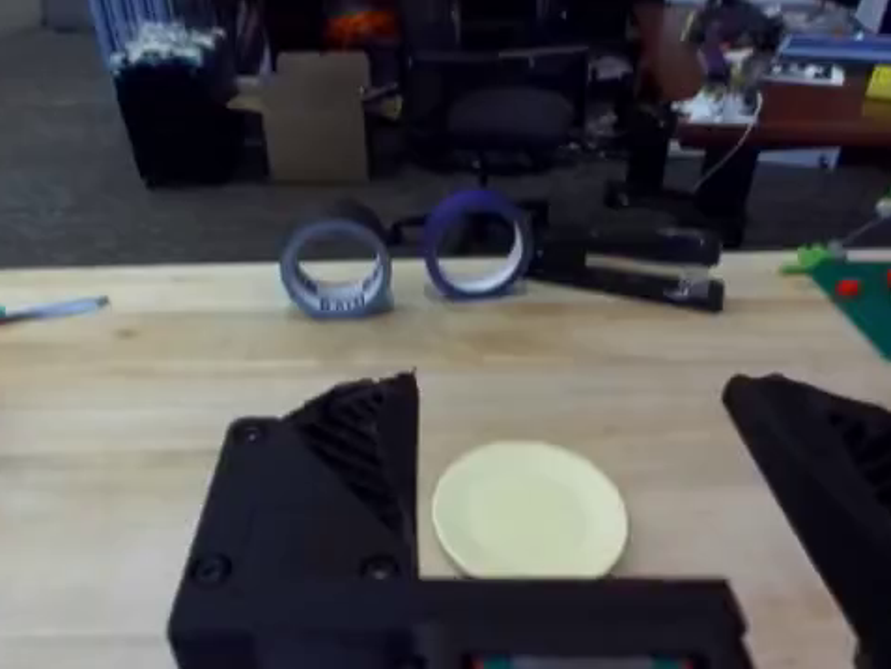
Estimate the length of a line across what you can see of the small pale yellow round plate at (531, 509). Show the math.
Real size ≈ 11.6 cm
Opposite edges: (430, 510), (624, 510)
Size in the image = 624 - 430 = 194 px
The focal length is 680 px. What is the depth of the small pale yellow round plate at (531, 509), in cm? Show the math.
Depth = focal length * real size / size in the image = 680 * 11.6 / 194 = 40.7 cm
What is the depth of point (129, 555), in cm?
39.7
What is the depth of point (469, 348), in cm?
56.0
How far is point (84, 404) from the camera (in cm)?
51.1
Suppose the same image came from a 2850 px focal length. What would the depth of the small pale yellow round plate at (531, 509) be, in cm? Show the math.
Depth = focal length * real size / size in the image = 2850 * 11.6 / 194 = 170.4 cm
